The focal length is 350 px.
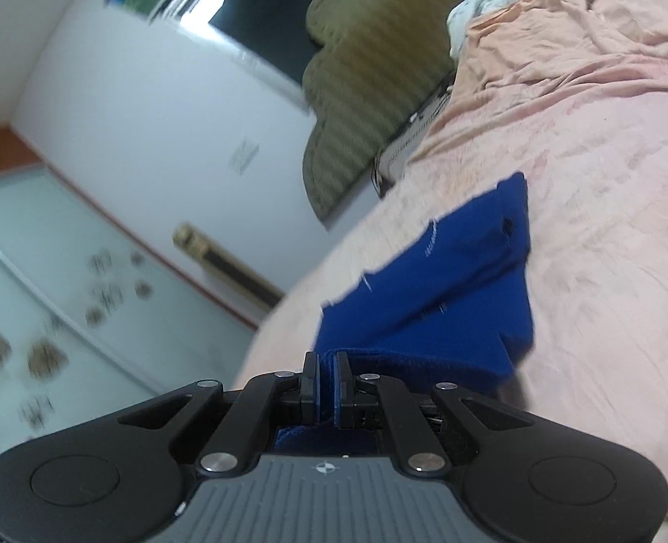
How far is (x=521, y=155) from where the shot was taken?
439mm

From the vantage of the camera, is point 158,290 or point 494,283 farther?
point 158,290

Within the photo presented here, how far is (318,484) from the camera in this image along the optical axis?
0.168 ft

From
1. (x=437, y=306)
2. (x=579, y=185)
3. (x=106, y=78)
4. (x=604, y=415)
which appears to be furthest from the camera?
(x=106, y=78)

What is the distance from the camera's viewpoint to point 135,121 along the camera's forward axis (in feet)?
5.193

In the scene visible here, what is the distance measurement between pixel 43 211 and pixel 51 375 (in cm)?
99.1

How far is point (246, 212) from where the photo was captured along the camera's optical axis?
1.786 meters

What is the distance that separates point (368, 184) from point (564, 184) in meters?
1.437

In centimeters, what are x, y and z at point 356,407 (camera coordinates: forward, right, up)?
(9.0, 0.6, -3.6)

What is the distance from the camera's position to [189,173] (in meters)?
1.710

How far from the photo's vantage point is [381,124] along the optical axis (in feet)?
5.204

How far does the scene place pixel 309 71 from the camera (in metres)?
1.489

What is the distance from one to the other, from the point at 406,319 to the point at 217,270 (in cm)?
133.9

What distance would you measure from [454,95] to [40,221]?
1.868 meters

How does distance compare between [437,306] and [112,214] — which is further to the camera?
[112,214]

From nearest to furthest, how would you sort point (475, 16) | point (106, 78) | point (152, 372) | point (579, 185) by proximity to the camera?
point (579, 185) < point (475, 16) < point (152, 372) < point (106, 78)

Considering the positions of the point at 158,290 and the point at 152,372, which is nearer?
the point at 152,372

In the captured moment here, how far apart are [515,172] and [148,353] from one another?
144.7cm

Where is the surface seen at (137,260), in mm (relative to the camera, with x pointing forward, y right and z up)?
(1706, -1065, 64)

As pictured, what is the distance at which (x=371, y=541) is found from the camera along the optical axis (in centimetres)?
3.8

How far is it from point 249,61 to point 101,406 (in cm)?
168.1

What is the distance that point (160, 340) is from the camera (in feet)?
4.669

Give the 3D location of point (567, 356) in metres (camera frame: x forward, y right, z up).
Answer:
(0.220, 0.178, -0.063)
